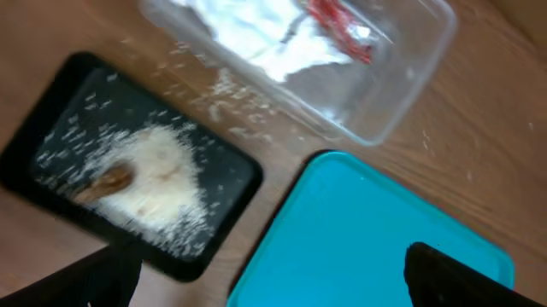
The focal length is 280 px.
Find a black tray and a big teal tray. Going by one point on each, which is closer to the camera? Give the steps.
Black tray: at (88, 79), depth ≈ 34.5 cm
Big teal tray: at (327, 263), depth ≈ 41.6 cm
Comparison: 34.5 < 41.6
Closer: black tray
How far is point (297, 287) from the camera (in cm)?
41.2
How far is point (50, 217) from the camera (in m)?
0.352
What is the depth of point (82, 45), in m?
0.343
